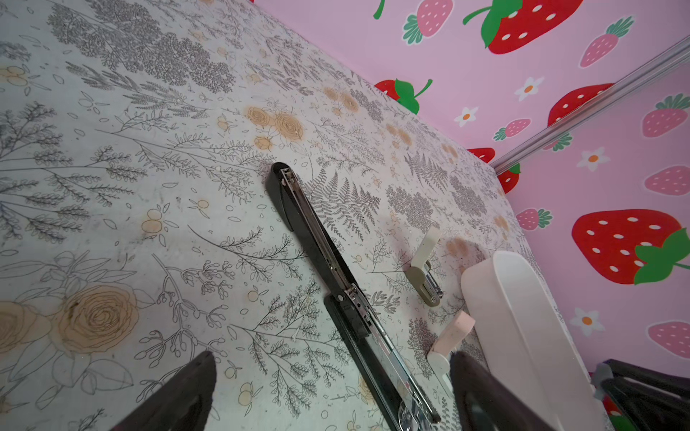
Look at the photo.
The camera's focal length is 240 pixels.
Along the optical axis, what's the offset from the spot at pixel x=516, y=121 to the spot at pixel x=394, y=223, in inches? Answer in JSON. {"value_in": -13.2}
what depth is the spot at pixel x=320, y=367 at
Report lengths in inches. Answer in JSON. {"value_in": 8.6}
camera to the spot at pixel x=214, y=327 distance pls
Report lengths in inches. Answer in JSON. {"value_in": 7.3}
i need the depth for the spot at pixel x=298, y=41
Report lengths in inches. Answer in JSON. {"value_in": 17.2}
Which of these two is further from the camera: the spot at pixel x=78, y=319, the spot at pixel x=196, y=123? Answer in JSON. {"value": "spot at pixel x=196, y=123"}
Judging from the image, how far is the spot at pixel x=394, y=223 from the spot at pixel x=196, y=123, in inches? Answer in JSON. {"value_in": 11.1}
